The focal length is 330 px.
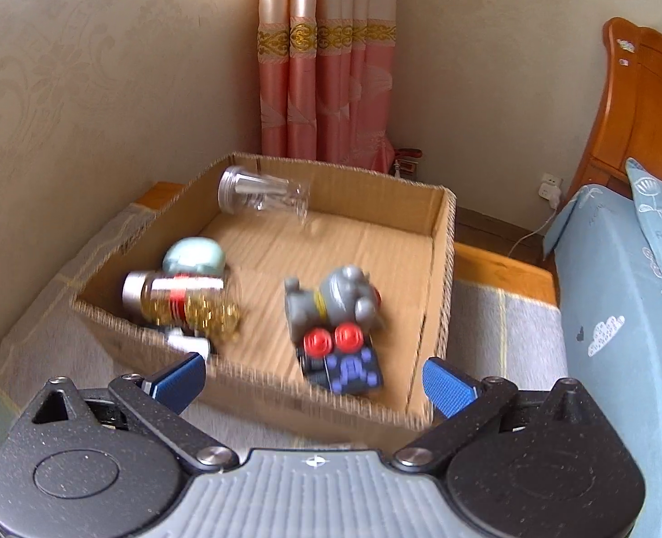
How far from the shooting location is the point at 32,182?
0.256m

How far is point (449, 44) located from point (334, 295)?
3.628ft

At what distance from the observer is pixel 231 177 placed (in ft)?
1.088

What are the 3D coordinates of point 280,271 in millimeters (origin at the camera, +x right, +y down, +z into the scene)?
(-46, 3, 308)

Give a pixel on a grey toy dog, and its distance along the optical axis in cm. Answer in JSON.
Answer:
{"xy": [331, 299], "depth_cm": 23.3}

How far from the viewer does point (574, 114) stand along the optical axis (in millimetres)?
870

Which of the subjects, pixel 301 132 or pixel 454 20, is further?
pixel 454 20

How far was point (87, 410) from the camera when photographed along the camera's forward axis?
0.191ft

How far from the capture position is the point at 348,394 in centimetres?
20.5

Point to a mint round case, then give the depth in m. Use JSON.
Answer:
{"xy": [195, 256], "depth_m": 0.275}

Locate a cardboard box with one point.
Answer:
(254, 371)

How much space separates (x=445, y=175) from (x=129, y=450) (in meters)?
1.347

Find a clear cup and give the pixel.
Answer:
(262,192)

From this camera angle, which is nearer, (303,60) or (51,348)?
(51,348)

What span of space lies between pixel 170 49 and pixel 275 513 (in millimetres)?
546

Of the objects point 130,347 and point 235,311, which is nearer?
point 130,347

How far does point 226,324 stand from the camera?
0.244 metres

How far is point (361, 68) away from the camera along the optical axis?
71.7 centimetres

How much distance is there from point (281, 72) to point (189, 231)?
0.389 m

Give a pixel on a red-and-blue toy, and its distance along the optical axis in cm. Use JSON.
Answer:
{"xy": [342, 361], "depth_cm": 21.4}

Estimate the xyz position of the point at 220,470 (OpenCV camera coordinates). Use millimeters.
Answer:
(-19, 35, 49)

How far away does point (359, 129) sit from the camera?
86.0 cm
